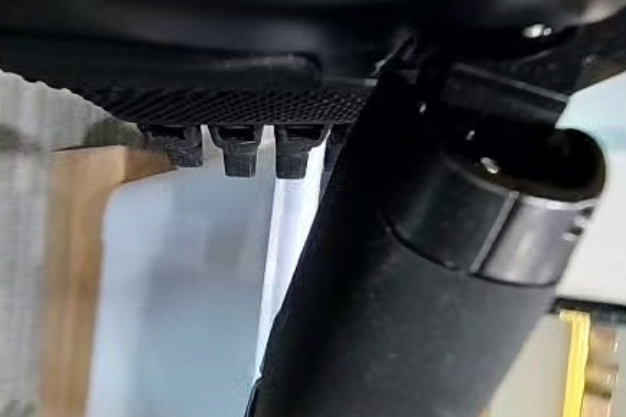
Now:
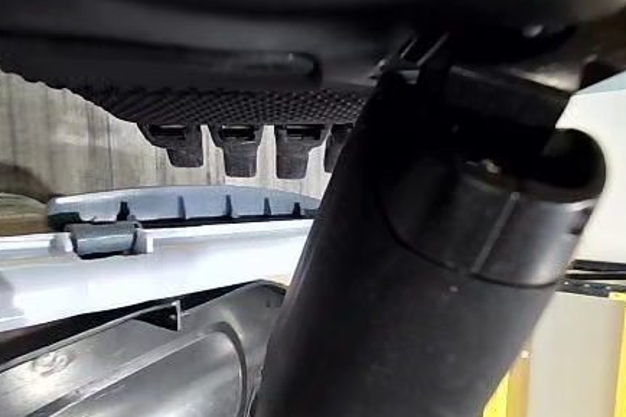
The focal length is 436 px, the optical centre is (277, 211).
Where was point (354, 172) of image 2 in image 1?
on the gripper
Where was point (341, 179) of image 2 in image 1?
on the gripper
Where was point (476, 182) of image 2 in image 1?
on the gripper
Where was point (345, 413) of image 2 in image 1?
on the gripper
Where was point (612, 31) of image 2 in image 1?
on the gripper
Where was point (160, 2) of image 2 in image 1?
on the gripper
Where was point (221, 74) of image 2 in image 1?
on the gripper
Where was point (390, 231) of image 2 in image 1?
on the gripper
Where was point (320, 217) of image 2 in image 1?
on the gripper
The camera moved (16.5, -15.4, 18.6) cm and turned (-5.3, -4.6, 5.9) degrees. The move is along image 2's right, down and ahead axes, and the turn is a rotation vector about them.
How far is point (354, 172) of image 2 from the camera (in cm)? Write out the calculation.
In image 1: it moves with the camera, so can't triangulate
Estimated depth ≈ 6.4 cm
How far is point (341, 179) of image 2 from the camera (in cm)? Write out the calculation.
In image 1: it moves with the camera, so can't triangulate
Estimated depth ≈ 6.6 cm
